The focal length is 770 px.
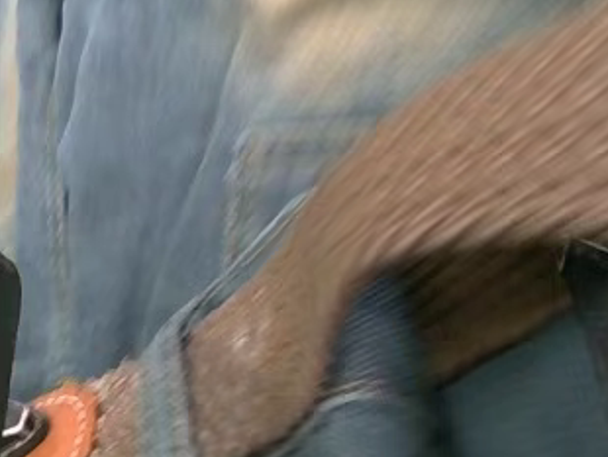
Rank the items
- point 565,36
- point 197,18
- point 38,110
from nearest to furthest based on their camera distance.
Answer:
point 565,36 < point 197,18 < point 38,110

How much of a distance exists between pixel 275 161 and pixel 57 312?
0.11 m

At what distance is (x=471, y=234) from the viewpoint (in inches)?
3.76

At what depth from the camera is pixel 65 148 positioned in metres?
0.26

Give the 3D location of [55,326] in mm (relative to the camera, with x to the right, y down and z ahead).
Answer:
(-81, 31, 241)

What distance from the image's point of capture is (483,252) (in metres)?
0.10

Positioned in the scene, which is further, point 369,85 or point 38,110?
point 38,110

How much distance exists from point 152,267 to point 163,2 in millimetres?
82

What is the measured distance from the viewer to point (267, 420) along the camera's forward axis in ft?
0.42

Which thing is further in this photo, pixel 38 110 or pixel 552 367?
pixel 38 110

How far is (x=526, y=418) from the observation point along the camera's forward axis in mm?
106

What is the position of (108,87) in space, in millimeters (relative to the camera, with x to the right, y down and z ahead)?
(-63, -46, 242)

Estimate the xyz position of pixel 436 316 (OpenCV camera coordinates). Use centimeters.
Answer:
(1.8, 1.2, 11.0)

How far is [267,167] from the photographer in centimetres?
17.4

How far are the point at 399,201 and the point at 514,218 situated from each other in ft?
0.05

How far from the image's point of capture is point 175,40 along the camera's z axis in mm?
220

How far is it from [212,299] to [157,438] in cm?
3.1

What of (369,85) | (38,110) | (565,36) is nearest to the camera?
(565,36)

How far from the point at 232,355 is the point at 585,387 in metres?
0.07

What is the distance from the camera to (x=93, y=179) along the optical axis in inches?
9.54

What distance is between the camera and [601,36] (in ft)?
0.31
